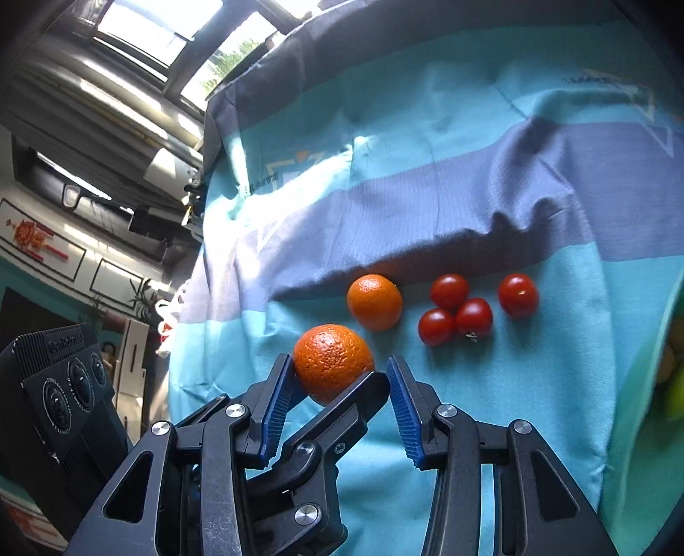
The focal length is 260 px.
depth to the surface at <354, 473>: 167 mm
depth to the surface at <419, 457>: 64 mm
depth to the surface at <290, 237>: 354 mm
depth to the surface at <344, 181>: 324 mm
